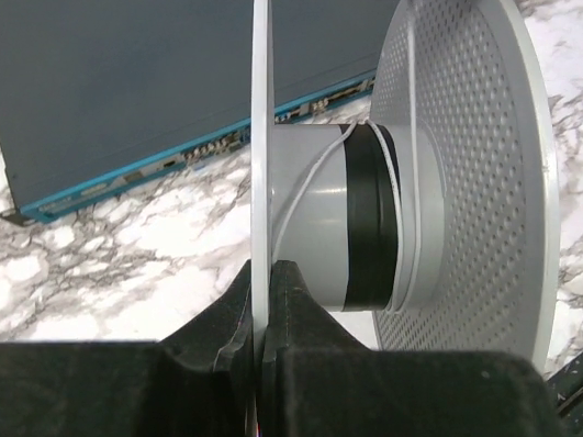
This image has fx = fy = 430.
[request] Does point <121, 109> or point <467, 236> sit farther from the camera?
[reply] Point <121, 109>
[request] Does point <453, 197> or point <572, 178> sit farther from the camera?
[reply] Point <572, 178>
[request] For this image, determine the depth of point <279, 109>. Use millimetres.
[reply] ~405 mm
[request] What is the depth value of point <147, 109> in millimetres?
[reply] ~403 mm
[request] How much distance separates the camera from point <311, 60> in millimetres?
[reply] ~420 mm
[request] How far apart, point to point, are point <572, 178> and point <121, 109> in millimetres?
[reply] ~454 mm
